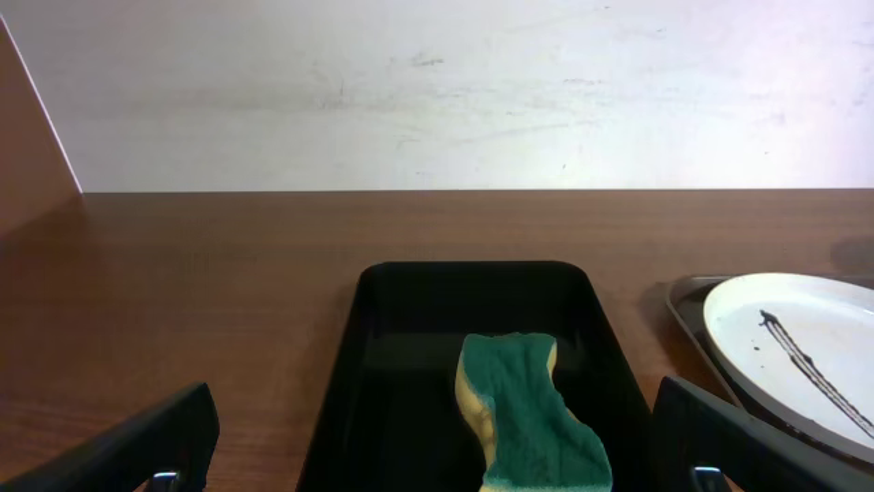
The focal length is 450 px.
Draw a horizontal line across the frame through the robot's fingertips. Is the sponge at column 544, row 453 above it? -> no
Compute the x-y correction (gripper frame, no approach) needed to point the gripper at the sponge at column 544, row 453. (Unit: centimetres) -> right by 5.6 centimetres; down by 12.7 centimetres
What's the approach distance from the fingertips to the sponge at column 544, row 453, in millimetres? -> 90 millimetres
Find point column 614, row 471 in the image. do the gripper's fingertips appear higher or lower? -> higher
